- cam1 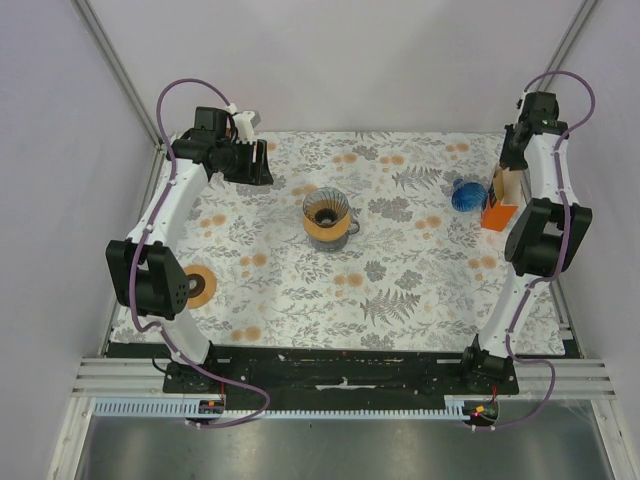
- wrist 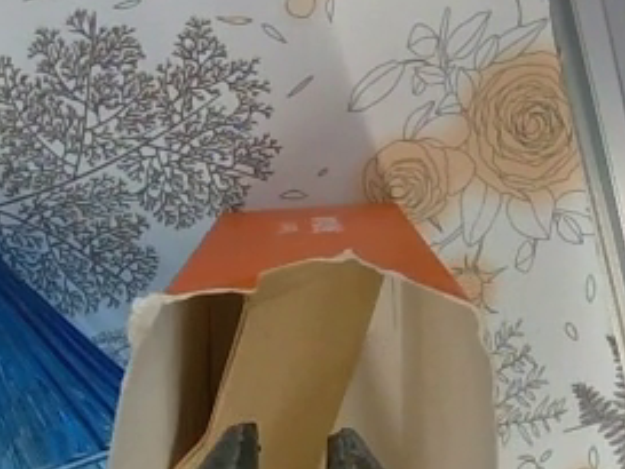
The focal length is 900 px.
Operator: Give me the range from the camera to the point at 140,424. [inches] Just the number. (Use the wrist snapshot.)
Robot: 5.9
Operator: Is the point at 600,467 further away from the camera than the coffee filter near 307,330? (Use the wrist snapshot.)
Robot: yes
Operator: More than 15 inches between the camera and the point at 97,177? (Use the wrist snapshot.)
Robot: no
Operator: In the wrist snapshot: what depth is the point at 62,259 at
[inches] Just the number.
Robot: 10.8
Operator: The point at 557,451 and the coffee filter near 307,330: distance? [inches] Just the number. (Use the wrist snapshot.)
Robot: 6.7
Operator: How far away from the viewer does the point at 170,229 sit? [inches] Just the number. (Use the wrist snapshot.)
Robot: 10.9
